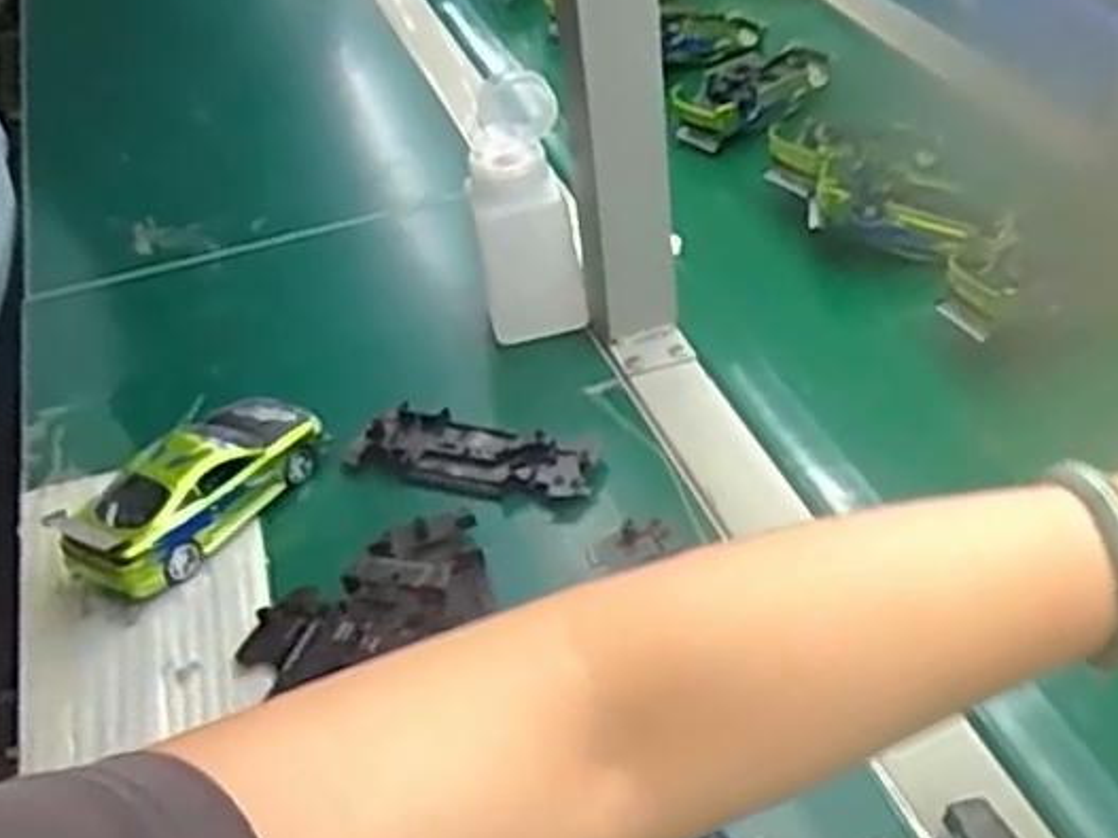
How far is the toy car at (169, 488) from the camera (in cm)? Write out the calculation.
Endpoints: (79, 580), (305, 409)
Actual size ≈ 13.3 cm
Size in pixels = √((305 - 79)² + (580 - 409)²) = 283 px
Focal length ≈ 1280 px
Distance from the camera = focal length × actual size / size in pixels = 1280 × 13.3 / 283 = 60.2 cm
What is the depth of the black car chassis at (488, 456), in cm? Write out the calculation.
Endpoints: (360, 436), (595, 489)
Actual size ≈ 11.8 cm
Size in pixels = √((595 - 360)² + (489 - 436)²) = 241 px
Distance from the camera = focal length × actual size / size in pixels = 1280 × 11.8 / 241 = 62.7 cm
